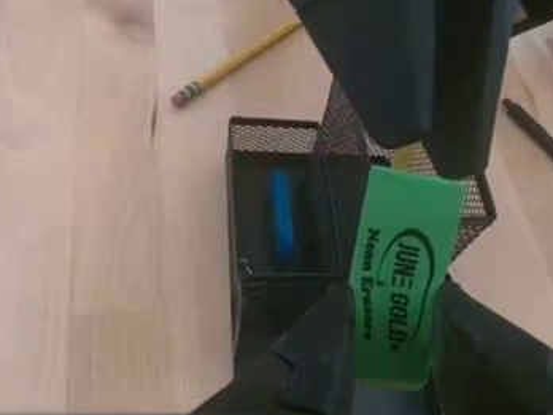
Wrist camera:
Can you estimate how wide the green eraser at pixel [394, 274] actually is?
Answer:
The green eraser at pixel [394, 274]: about 0.7 in.
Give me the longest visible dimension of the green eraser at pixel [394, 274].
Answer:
It measures roughly 1.6 in.
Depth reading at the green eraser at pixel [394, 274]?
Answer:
Estimated at 3.9 in.
